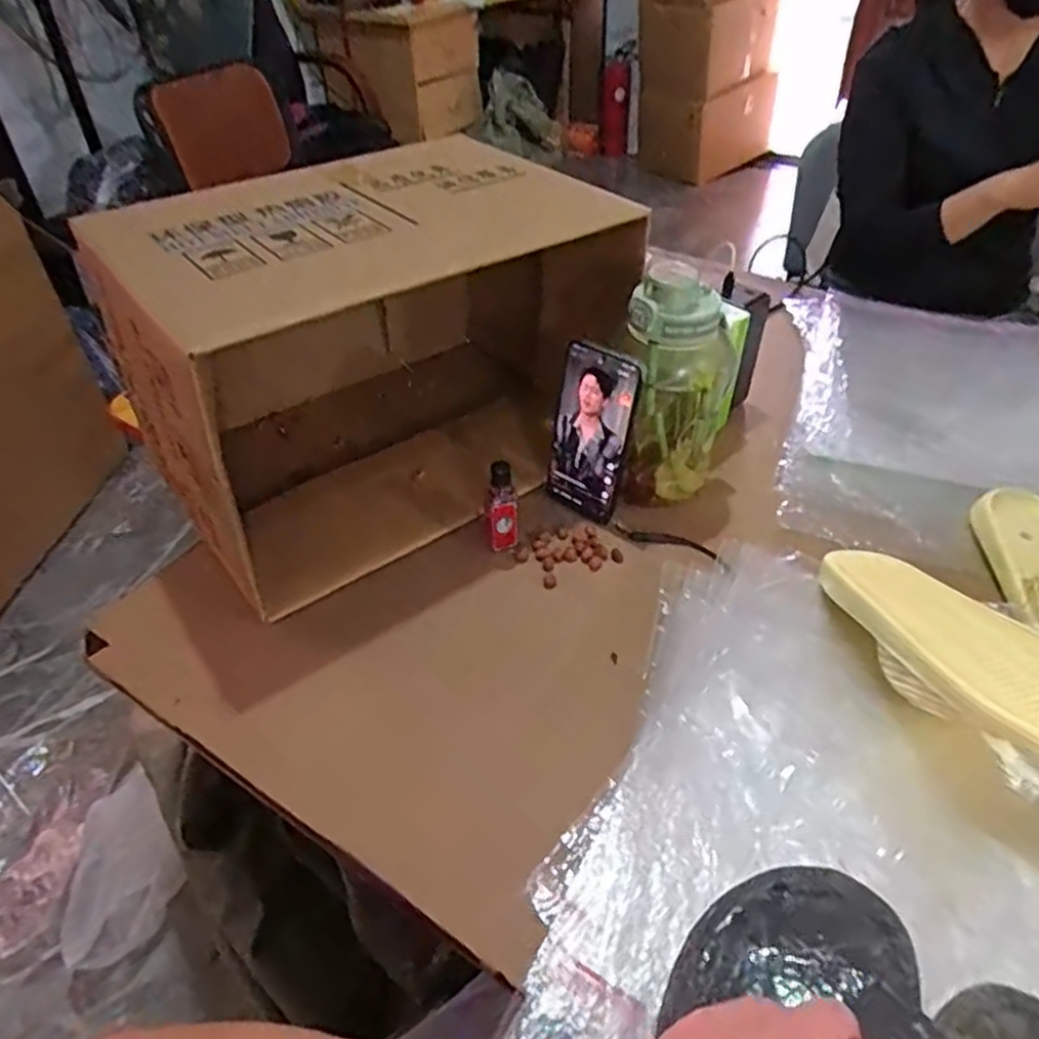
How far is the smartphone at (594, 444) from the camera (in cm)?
65.4
